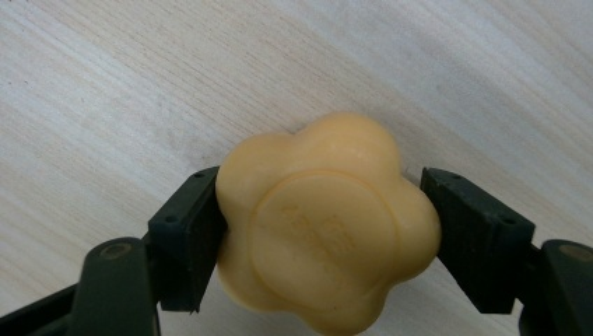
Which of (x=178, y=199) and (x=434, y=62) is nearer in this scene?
(x=178, y=199)

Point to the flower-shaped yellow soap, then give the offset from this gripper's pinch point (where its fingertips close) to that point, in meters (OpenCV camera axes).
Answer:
(326,223), offset (-0.002, 0.006, -0.041)

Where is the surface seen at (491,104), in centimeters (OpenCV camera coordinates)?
(6.8, -2.2, 10.5)

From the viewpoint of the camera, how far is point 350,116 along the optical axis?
0.079 meters

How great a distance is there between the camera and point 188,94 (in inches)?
4.26

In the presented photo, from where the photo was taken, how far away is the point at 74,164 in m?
0.115

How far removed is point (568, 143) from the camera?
106 millimetres

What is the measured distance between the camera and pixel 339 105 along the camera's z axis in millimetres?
107

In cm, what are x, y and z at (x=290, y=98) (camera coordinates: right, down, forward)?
(-0.2, -2.4, 10.7)

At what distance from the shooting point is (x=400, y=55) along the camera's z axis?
4.06 inches

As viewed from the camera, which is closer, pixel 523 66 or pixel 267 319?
pixel 523 66

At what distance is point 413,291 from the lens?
0.392ft

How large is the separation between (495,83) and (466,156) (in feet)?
0.086

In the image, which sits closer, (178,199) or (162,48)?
(178,199)

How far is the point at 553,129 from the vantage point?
0.347 ft

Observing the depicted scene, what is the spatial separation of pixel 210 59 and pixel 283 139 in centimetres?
4.8

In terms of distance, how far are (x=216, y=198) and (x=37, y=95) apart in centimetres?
8.5
